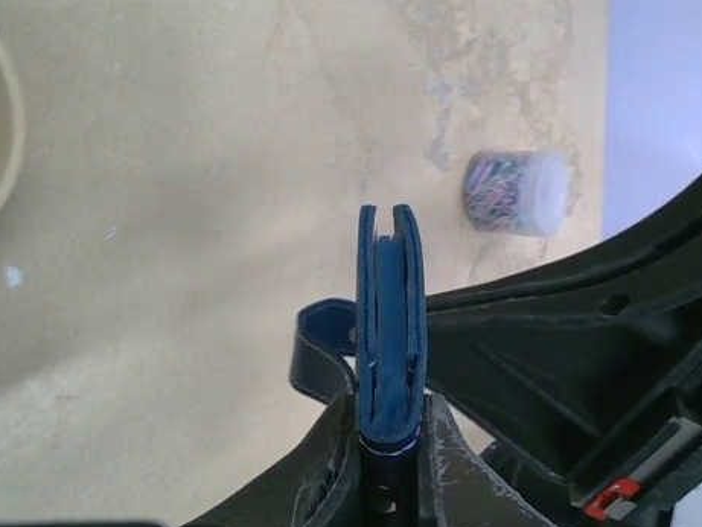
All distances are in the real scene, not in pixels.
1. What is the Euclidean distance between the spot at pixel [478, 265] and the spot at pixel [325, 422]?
About 380 mm apart.
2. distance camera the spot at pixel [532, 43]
Somewhere near 521 mm.
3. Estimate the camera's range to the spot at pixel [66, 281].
Roughly 238 mm.
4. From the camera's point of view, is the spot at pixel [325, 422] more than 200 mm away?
Nope
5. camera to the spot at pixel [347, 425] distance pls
I'd estimate 116 mm.
